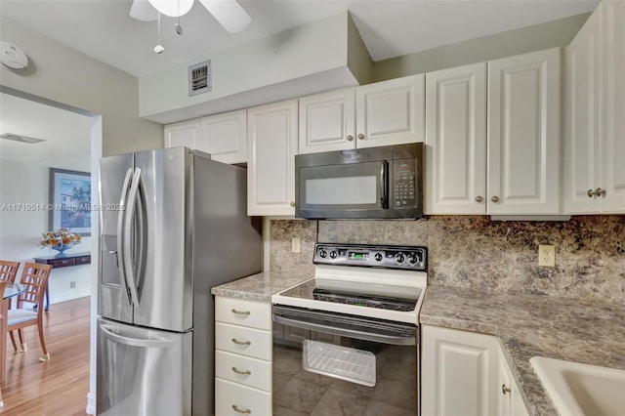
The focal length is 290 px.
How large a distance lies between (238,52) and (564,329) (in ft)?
7.24

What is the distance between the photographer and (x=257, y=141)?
6.72ft

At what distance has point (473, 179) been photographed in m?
1.53

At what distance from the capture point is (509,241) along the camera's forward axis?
1.68 m

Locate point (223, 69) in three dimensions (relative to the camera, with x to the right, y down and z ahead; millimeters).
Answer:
(-593, -917, 1956)

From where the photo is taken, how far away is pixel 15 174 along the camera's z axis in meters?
4.65

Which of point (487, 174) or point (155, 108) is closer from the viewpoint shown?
point (487, 174)

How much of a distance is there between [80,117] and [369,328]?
3642 mm

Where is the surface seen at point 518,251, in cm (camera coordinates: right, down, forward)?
(116, 25, 166)

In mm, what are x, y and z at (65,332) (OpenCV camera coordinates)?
(-3042, 1536, 3635)

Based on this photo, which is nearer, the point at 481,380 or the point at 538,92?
the point at 481,380

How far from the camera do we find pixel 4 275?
333 cm

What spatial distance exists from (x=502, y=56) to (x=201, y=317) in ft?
7.71

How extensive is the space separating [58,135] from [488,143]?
475 cm

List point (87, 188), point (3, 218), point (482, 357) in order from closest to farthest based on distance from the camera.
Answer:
point (482, 357), point (3, 218), point (87, 188)

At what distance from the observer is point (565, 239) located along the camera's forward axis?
1.58 meters

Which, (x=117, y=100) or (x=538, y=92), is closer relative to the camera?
(x=538, y=92)

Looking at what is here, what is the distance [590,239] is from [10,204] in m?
6.90

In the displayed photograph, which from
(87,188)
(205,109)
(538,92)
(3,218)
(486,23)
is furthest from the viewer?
(87,188)

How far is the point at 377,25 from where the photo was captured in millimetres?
1702

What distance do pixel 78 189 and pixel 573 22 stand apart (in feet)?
22.1

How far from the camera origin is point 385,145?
167cm

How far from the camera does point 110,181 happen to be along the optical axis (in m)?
1.87
